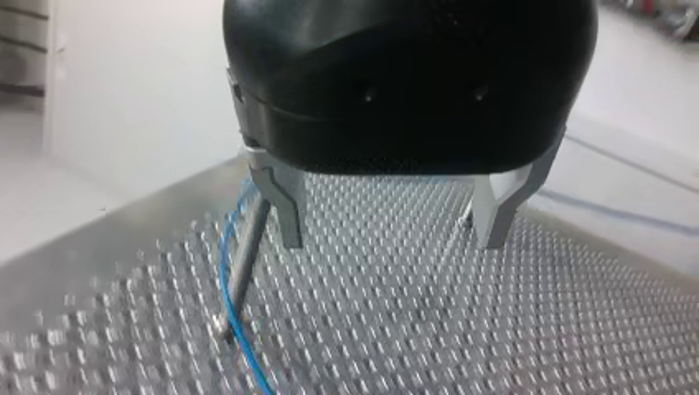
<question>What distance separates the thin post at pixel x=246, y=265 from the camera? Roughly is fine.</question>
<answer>293mm</answer>
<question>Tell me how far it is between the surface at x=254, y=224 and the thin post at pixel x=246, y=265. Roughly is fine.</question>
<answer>28mm</answer>
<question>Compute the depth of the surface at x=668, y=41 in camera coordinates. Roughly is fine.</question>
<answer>1141mm</answer>
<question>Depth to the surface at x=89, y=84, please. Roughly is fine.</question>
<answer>1453mm</answer>
